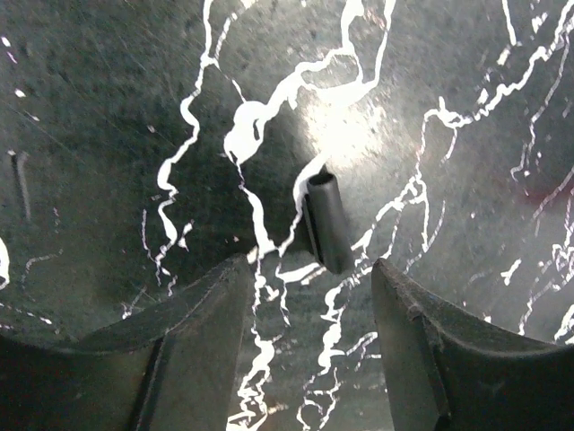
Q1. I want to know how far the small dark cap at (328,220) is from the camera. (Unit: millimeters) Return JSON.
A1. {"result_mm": 145}

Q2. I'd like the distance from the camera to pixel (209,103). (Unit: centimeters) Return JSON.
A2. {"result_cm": 11.9}

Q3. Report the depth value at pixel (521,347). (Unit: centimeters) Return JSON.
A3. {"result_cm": 6.9}

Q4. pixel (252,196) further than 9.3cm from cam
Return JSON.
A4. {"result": true}

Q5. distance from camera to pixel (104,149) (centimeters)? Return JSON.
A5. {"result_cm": 11.9}

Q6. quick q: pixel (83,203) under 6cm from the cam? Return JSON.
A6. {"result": false}

